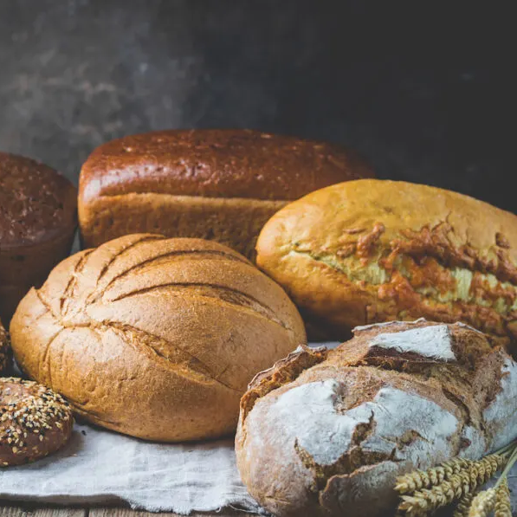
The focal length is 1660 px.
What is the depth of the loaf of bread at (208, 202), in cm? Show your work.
Edges: (85, 159), (372, 176)
Actual size ~ 20.3 cm
Size in the image = sqrt((372 - 85)**2 + (176 - 159)**2) = 288 px
Distance from the camera = focal length * actual size / size in the image = 1660 * 20.3 / 288 = 117.0 cm
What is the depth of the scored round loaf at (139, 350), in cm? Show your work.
Edges: (10, 337), (306, 337)
Actual size ~ 18.4 cm
Size in the image = 306 - 10 = 296 px
Distance from the camera = focal length * actual size / size in the image = 1660 * 18.4 / 296 = 103.2 cm
